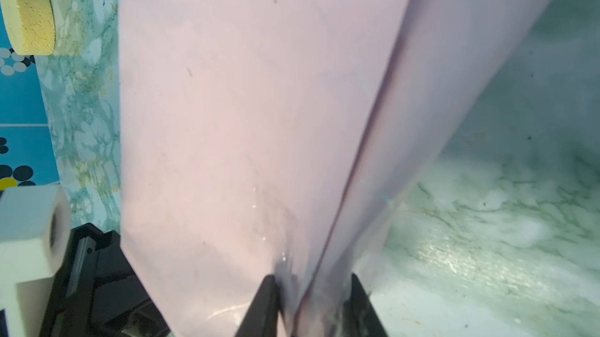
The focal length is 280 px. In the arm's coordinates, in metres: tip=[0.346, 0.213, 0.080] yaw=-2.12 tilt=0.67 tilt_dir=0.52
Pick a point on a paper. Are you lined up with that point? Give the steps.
Paper: pixel (232, 81)
Going straight down, the gripper lands at: (305, 289)
Error right in the image ≈ -0.020 m
Error up in the image ≈ 0.065 m
Image right, in the arm's axes = (cos(yaw), sin(yaw)) = (cos(-2.12), sin(-2.12)) = (-0.522, -0.853)
Image up, in the arm's axes = (-sin(yaw), cos(yaw)) = (0.853, -0.522)
Move = error right × image right + error up × image up = -0.020 × (-0.522, -0.853) + 0.065 × (0.853, -0.522) = (0.066, -0.017) m
Goal = tip + move = (0.346, 0.213) + (0.066, -0.017) = (0.412, 0.196) m
Length of the move = √(0.066² + (-0.017)²) = 0.068 m
Lined up (within 0.02 m)? 0.068 ≥ 0.02, so no
